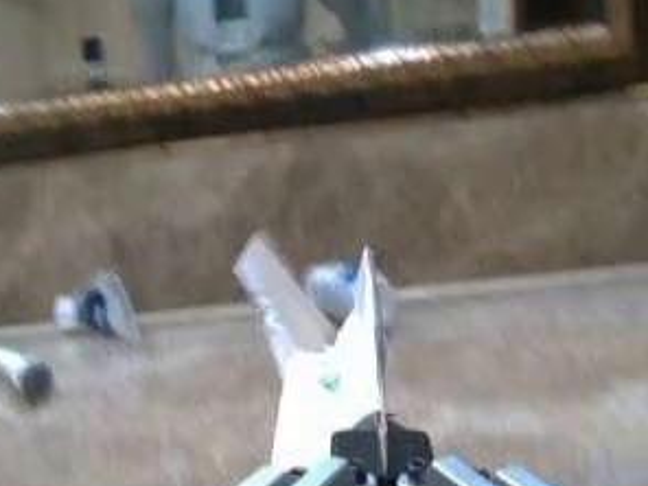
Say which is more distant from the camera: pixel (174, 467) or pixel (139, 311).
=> Pixel (139, 311) lies farther out.
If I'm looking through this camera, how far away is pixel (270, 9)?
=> About 57.0 inches.
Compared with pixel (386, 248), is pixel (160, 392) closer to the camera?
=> Yes.
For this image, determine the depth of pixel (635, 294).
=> It's roughly 23.4 inches from the lens.
